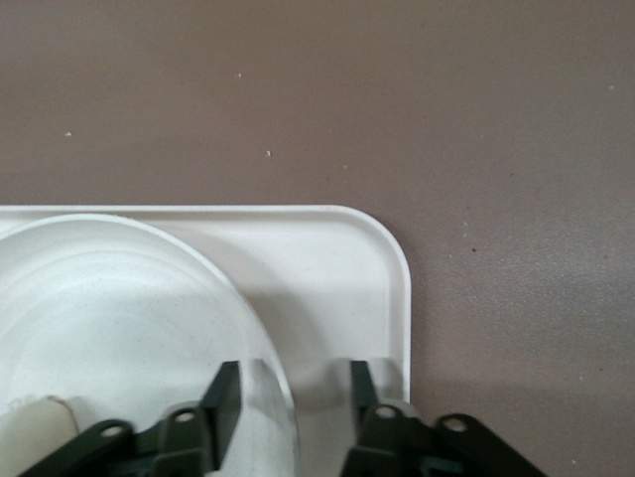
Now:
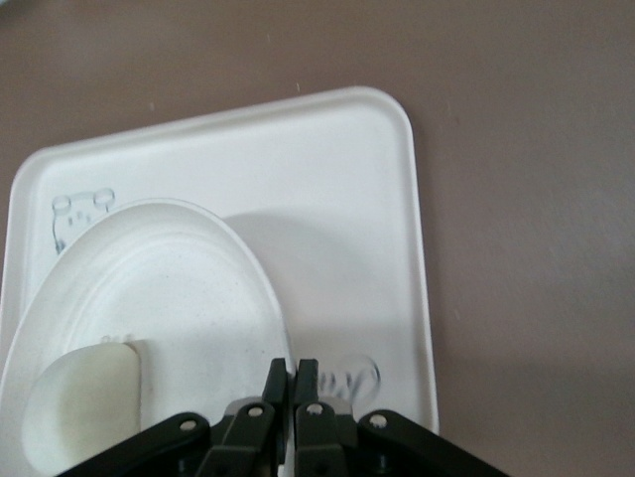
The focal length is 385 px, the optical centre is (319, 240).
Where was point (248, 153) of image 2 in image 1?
[188, 223]
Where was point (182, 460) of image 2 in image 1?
on the gripper
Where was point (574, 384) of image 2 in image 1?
out of view
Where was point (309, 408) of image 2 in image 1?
on the gripper
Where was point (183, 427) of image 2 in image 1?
on the gripper
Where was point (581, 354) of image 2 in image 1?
out of view
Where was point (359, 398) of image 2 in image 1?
out of view
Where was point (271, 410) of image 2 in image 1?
on the gripper
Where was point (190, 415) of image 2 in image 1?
on the gripper
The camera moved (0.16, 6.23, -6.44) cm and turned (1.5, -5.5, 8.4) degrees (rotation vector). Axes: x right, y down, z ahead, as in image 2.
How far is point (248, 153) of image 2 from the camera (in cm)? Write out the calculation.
Match in image 1: (188, 223)
Lens distortion: small
Corrected for the turn = (188, 223) rotated by (-1.5, 5.5, -8.4) degrees = (228, 250)
Disparity in y = 250 − 153 = 97 px
Pixels from centre = 250 − 240 = 10 px
Depth = (focal length × move down − pixels from centre × move ahead) / disparity = (385 × 6.23 − 10 × (-6.44)) / 97 = (2398.55 − (-64.4)) / 97 = 2462.95 / 97 = 25.4 cm
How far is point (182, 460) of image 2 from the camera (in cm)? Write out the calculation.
Match in image 1: it moves with the camera, so can't triangulate
Depth ≈ 10.2 cm
